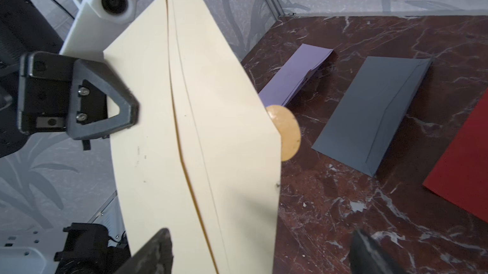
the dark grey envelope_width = 10.9cm.
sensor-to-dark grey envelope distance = 36.0cm.
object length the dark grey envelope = 21.9cm.
